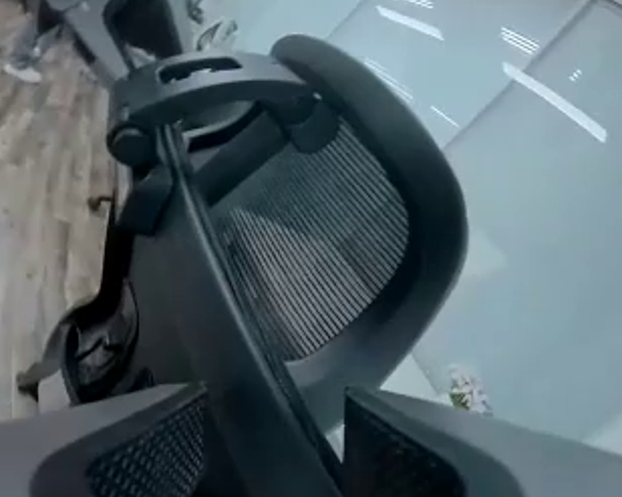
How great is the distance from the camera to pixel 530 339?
82.3cm

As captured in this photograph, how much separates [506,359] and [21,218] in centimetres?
188.2

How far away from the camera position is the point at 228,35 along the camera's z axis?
1917 mm

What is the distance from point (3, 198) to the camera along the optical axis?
0.922m

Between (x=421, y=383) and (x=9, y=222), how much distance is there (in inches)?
65.35

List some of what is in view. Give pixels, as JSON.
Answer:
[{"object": "mesh backrest", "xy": [304, 238]}]

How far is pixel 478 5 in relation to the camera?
1083 millimetres

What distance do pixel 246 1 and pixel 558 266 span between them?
10.371 ft

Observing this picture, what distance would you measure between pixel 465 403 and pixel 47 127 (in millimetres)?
2398

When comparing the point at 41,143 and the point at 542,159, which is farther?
the point at 41,143

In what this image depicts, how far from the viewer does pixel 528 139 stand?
92.0 centimetres

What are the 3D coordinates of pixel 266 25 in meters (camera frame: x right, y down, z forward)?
(-0.312, -1.739, 2.033)

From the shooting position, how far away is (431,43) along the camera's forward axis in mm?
1201

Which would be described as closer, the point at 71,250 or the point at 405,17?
the point at 71,250

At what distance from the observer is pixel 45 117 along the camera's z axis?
141.8 centimetres

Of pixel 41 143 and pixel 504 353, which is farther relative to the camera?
pixel 41 143

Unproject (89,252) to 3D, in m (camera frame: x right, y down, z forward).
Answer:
(-0.971, 0.021, 1.143)

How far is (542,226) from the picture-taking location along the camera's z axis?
2.825ft
